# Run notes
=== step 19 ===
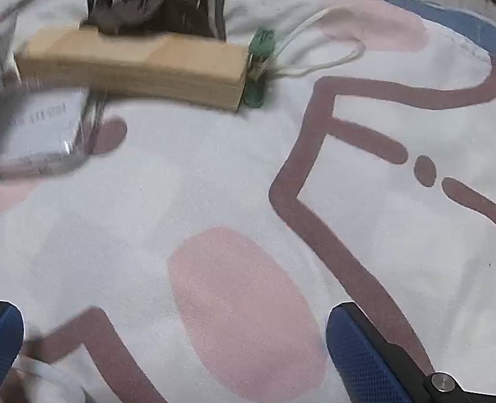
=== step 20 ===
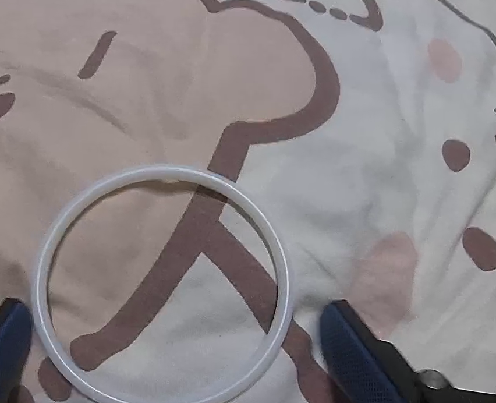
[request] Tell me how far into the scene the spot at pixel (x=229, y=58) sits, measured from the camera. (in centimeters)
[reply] Roughly 16.0 centimeters.
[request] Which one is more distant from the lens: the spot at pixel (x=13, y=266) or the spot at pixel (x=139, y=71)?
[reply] The spot at pixel (x=139, y=71).
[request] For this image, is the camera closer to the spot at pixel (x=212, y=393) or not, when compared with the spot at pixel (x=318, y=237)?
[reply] Yes.
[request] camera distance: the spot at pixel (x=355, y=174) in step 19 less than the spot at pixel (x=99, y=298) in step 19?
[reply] No.
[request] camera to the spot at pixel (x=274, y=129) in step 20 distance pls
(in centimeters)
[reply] Roughly 14.3 centimeters.
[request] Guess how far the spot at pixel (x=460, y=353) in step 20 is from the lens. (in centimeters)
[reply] Roughly 11.0 centimeters.
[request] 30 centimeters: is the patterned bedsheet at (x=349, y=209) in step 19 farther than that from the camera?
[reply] No.
